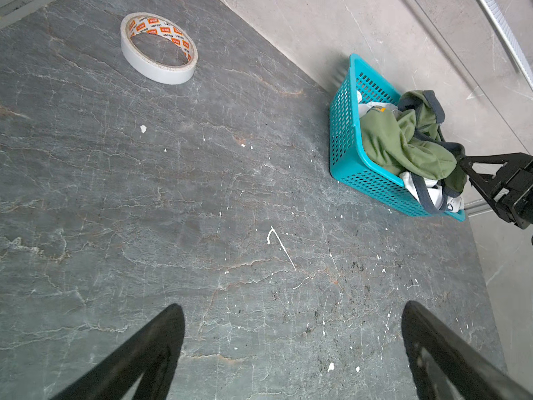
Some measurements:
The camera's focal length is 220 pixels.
Operator: Should the gripper head left in the camera's view if it wants to get sideways closer to the tape roll?
Robot: yes
Operator: Suppose two copies of the tape roll slid sideways at the same speed in opposite directions. Which way, right or left, is the one that exits the photo first going?
Robot: left
Operator: Which of the image's two halves, right or left, should you print if you want the part of the teal basket at (355, 171) out of the print?
Robot: left
